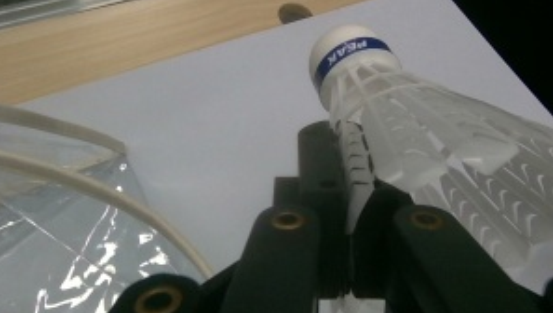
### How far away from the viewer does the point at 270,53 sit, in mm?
approximately 459 mm

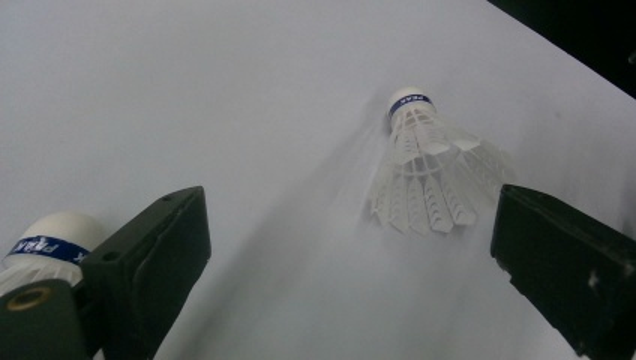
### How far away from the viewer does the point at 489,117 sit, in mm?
approximately 225 mm

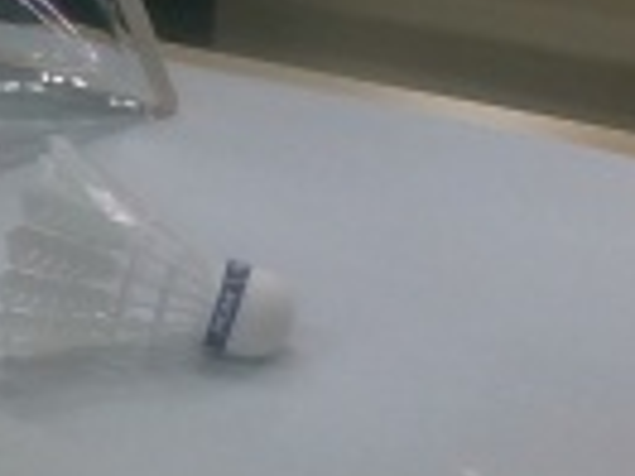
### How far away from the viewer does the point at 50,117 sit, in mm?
approximately 466 mm

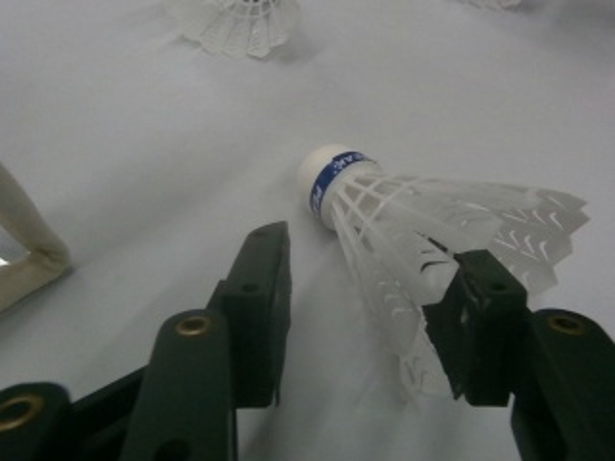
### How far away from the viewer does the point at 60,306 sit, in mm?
approximately 121 mm

